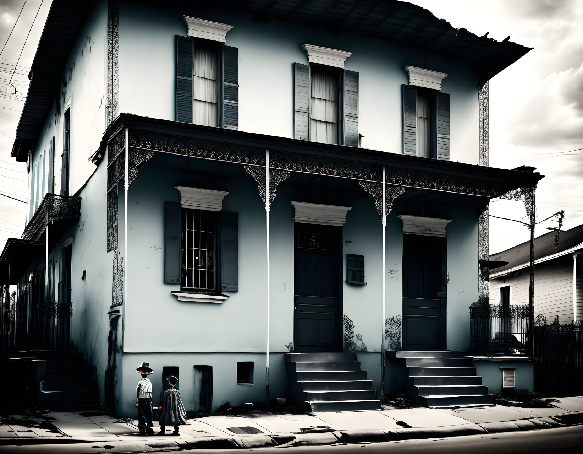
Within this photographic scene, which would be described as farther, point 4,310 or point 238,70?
point 4,310

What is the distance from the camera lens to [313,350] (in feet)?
49.1

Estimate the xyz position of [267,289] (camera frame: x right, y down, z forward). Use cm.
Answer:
(-52, 132, 1395)

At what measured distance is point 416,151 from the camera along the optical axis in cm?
1688

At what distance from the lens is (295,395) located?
528 inches

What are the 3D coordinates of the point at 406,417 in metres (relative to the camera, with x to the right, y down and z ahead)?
(2.20, 3.65, 12.66)

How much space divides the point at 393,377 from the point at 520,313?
11.5ft

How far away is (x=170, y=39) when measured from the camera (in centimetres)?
1403

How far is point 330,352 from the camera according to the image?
14609 millimetres

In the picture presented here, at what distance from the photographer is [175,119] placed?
13875 millimetres

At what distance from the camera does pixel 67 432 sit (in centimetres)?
1056

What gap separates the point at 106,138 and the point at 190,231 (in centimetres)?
253

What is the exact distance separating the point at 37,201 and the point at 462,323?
15.8 meters

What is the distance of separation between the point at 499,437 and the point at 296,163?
6.44m

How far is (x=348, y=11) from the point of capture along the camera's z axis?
15438 millimetres

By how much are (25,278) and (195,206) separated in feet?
46.1

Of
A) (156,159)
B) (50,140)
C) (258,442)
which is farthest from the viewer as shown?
(50,140)

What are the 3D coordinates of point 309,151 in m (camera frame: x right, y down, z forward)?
(0.37, -1.55, 13.62)

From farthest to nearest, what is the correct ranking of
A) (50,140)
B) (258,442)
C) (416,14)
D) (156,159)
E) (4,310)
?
1. (4,310)
2. (50,140)
3. (416,14)
4. (156,159)
5. (258,442)

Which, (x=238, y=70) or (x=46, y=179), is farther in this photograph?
(x=46, y=179)

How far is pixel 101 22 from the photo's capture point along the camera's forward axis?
569 inches

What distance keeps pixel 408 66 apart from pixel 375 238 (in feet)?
14.8

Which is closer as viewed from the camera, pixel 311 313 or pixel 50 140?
pixel 311 313
